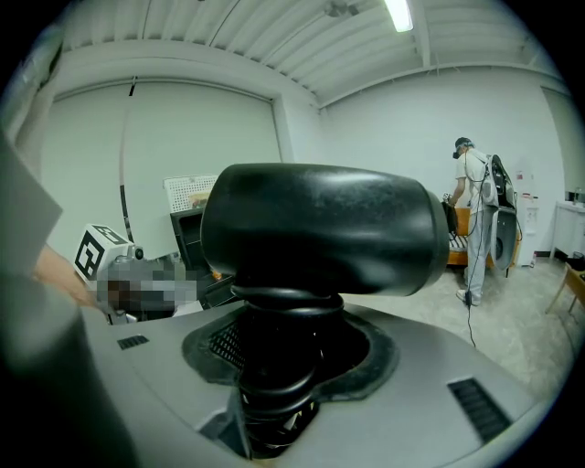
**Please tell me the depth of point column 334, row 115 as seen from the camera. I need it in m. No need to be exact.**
2.04 metres

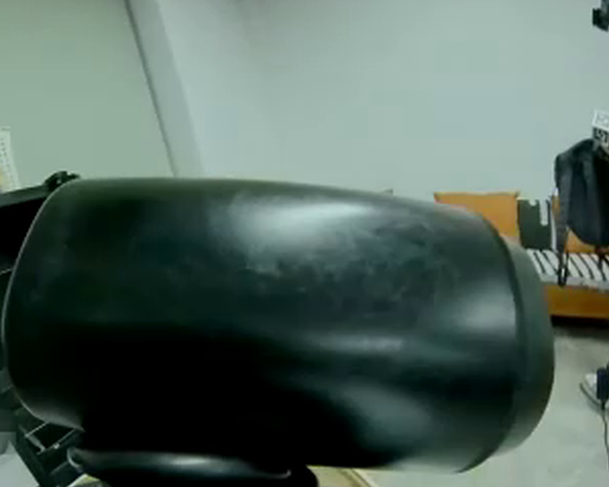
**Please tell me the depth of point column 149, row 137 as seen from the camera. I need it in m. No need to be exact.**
1.59 metres

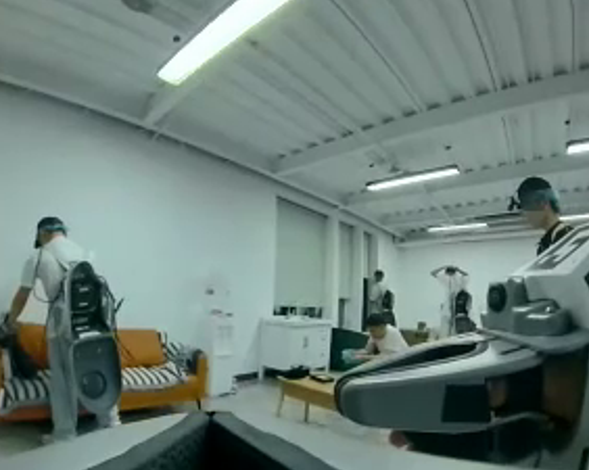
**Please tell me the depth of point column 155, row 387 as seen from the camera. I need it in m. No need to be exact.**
2.03 metres

